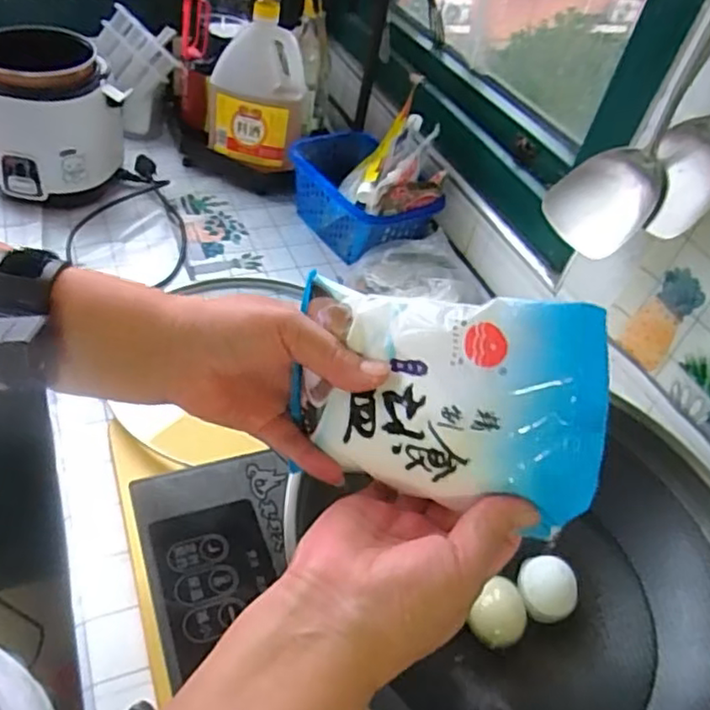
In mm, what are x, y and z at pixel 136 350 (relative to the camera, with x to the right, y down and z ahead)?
(-112, -2, 321)

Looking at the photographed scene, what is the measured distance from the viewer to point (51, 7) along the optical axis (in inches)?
37.80

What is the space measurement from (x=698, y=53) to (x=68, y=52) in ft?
2.520

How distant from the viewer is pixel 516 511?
1.012ft

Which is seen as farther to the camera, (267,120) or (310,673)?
(267,120)

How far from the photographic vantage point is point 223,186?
1.006 meters

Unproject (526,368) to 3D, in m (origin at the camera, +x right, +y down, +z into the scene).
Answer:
(0.077, 0.006, 0.300)

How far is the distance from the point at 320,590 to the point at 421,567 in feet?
0.144

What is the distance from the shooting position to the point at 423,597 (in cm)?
26.8

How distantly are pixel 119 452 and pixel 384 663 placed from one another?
44.2cm

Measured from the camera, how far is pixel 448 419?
1.014 feet

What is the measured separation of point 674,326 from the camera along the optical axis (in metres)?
0.621

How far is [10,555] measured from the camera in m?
0.651

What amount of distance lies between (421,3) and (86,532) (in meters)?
0.932

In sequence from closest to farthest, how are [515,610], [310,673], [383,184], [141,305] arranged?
1. [310,673]
2. [141,305]
3. [515,610]
4. [383,184]

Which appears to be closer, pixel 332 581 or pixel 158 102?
pixel 332 581

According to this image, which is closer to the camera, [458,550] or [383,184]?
[458,550]

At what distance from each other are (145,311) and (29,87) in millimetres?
654

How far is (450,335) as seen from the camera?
30.8 cm

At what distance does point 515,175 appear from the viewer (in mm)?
825

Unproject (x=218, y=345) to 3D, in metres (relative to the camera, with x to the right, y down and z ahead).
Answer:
(-0.069, -0.005, 0.318)

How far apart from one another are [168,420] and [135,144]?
1.639ft

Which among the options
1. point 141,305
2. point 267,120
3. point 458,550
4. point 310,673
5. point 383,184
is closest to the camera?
point 310,673
